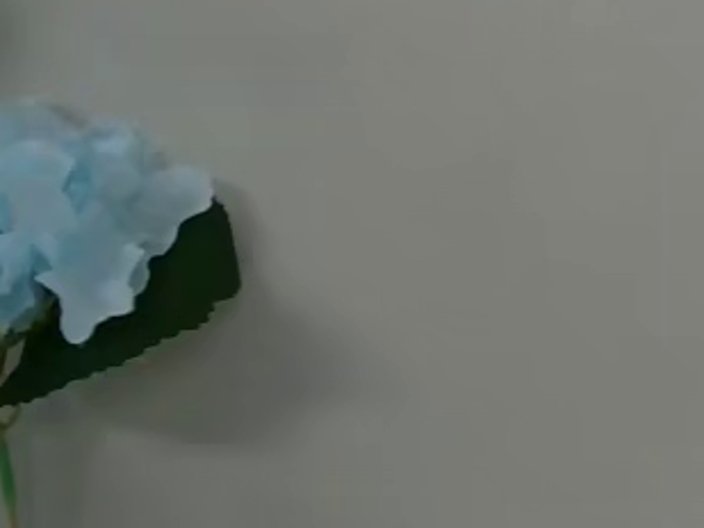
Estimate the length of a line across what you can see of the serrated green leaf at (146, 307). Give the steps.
Real span ≈ 8.9 cm
Endpoints: (11, 404), (233, 245)
Apparent span = √((233 − 11)² + (404 − 245)²) = 273 px
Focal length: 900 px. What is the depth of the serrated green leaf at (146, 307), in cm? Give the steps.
Distance = focal length × real span ÷ apparent span = 900 × 8.9 ÷ 273 = 29.3 cm
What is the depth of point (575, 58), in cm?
25.3
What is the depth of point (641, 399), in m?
0.26
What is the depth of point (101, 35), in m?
0.32
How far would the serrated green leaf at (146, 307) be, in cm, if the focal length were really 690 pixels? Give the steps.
Distance = focal length × real span ÷ apparent span = 690 × 8.9 ÷ 273 = 22.5 cm
